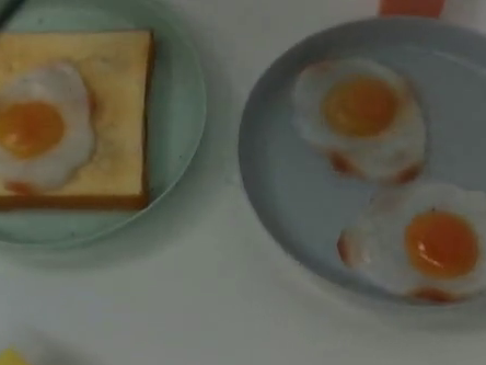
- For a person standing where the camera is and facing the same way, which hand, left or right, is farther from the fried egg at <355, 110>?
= left
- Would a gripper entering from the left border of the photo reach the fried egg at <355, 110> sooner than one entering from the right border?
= no
